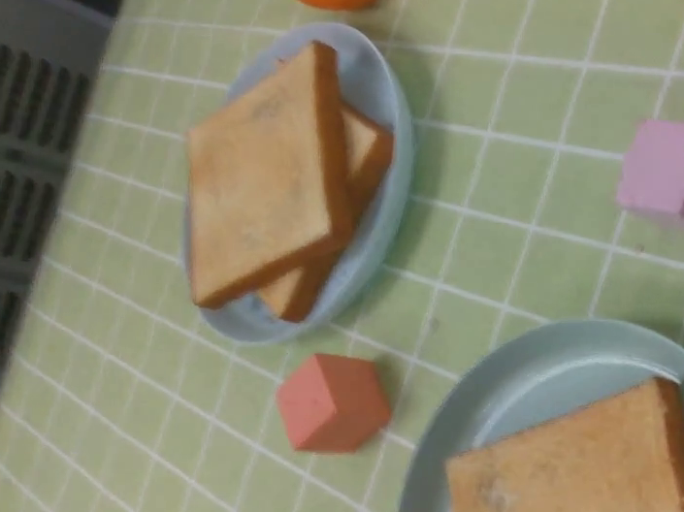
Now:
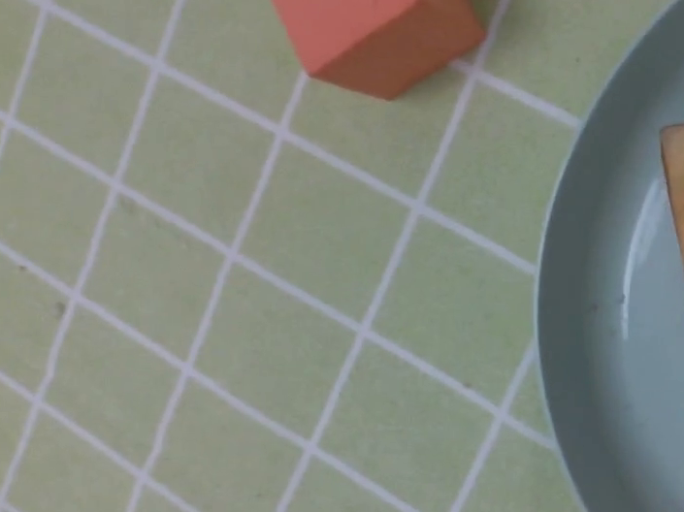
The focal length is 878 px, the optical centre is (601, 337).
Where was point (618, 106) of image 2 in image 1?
[433, 448]
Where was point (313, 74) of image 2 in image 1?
[298, 448]
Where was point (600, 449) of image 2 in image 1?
out of view
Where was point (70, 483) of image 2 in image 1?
out of view
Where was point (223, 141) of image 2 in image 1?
[281, 482]
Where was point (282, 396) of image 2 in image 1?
out of view
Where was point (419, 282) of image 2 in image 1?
out of view
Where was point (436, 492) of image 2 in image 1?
out of view
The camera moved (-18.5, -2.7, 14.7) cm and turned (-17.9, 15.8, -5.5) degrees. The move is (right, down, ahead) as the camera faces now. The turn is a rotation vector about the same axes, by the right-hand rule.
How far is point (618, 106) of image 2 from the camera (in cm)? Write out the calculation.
In image 1: (433, 448)
Lens distortion: small
With the camera's turn undone = (433, 448) rotated by (17.9, -15.8, 5.5) degrees = (158, 135)
Parallax in x = 158 − 618 = -460 px
Pixels from centre = 158 − 601 = -443 px
Depth = (focal length × move right − pixels from centre × move ahead) ÷ parallax = (878 × (-18.5) − (-443) × 14.7) ÷ (-460) = (-16243 − (-6512.1)) ÷ (-460) = -9730.9 ÷ (-460) = 21.2 cm
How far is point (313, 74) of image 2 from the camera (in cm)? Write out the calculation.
In image 1: (298, 448)
Lens distortion: small
With the camera's turn undone = (298, 448) rotated by (17.9, -15.8, 5.5) degrees = (-16, 117)
Parallax in x = -16 − 313 = -329 px
Pixels from centre = -16 − 601 = -617 px
Depth = (focal length × move right − pixels from centre × move ahead) ÷ parallax = (878 × (-18.5) − (-617) × 14.7) ÷ (-329) = (-16243 − (-9069.9)) ÷ (-329) = -7173.1 ÷ (-329) = 21.8 cm
